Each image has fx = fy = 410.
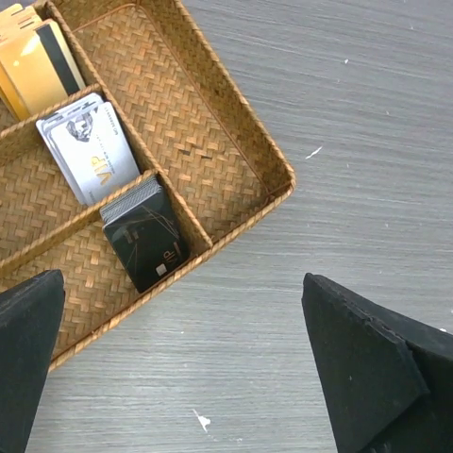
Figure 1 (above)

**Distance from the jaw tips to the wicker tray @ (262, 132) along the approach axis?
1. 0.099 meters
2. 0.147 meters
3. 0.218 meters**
3.

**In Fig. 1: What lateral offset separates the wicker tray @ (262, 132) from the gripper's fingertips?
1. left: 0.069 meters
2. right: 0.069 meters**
2.

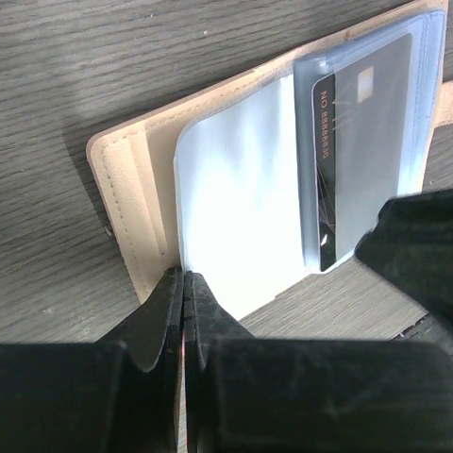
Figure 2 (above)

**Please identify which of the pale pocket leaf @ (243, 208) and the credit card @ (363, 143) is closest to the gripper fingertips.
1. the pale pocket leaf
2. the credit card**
1.

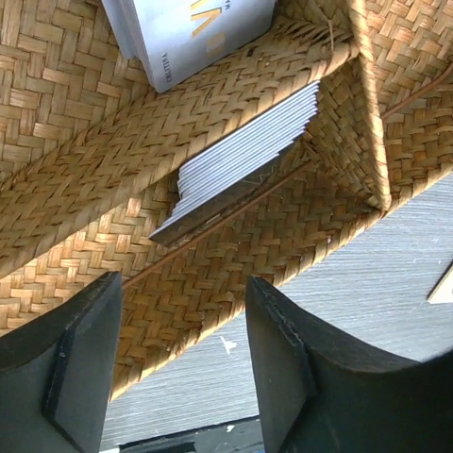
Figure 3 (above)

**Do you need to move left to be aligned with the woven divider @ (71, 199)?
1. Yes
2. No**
1.

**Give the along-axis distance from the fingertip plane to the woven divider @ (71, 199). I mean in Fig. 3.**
0.017 meters.

